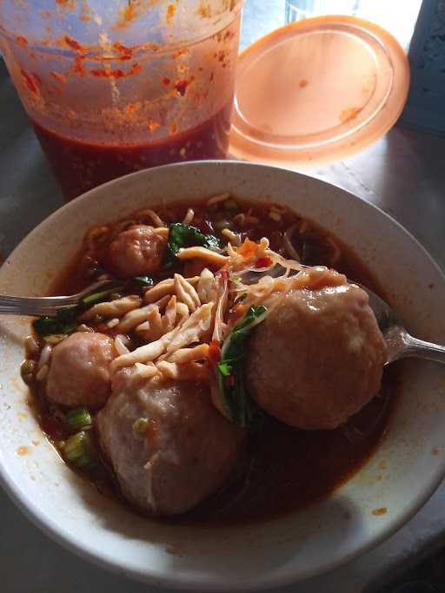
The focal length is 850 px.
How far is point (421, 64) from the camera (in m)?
0.52
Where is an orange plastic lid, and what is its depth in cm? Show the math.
Location: (317, 92)
Edges: (230, 132), (404, 52)
Size in pixels = sqrt((404 - 230)**2 + (132 - 52)**2) = 192 px
Actual size ~ 12.0 cm
Depth = focal length * actual size / size in pixels = 850 * 12.0 / 192 = 53.1 cm
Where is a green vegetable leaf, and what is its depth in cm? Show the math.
Location: (235, 369)
Edges: (233, 421), (253, 305)
Size in pixels = sqrt((253 - 233)**2 + (421 - 305)**2) = 118 px
Actual size ~ 5.1 cm
Depth = focal length * actual size / size in pixels = 850 * 5.1 / 118 = 36.7 cm
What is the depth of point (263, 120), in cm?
53.2
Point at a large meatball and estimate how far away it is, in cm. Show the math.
Location: (317, 354)
Edges: (288, 424), (345, 278)
Size in pixels = sqrt((345 - 288)**2 + (424 - 278)**2) = 157 px
Actual size ~ 6.5 cm
Depth = focal length * actual size / size in pixels = 850 * 6.5 / 157 = 35.2 cm
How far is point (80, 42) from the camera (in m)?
0.42
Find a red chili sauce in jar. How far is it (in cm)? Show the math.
Location: (129, 157)
Edges: (52, 166), (228, 136)
Size in pixels = sqrt((228 - 52)**2 + (166 - 136)**2) = 179 px
Actual size ~ 9.8 cm
Depth = focal length * actual size / size in pixels = 850 * 9.8 / 179 = 46.5 cm
